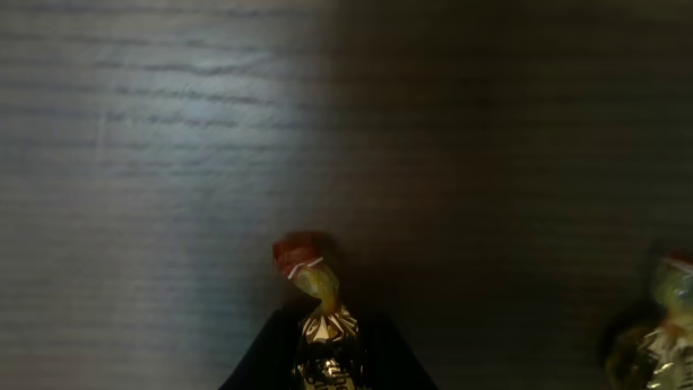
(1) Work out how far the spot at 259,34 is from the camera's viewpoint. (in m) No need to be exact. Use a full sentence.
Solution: The estimated depth of the spot at 259,34 from the camera is 0.08 m.
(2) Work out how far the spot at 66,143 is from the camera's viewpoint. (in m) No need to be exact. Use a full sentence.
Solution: The estimated depth of the spot at 66,143 from the camera is 0.09 m.
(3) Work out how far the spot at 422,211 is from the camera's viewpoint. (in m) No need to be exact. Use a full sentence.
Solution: The estimated depth of the spot at 422,211 from the camera is 0.09 m.
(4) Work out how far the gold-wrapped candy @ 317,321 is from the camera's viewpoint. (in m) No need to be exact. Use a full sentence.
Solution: The estimated depth of the gold-wrapped candy @ 317,321 from the camera is 0.08 m.
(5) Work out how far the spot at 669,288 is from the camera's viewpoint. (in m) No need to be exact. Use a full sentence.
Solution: The estimated depth of the spot at 669,288 from the camera is 0.09 m.
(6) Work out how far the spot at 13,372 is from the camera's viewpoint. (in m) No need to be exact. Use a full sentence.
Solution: The estimated depth of the spot at 13,372 from the camera is 0.10 m.
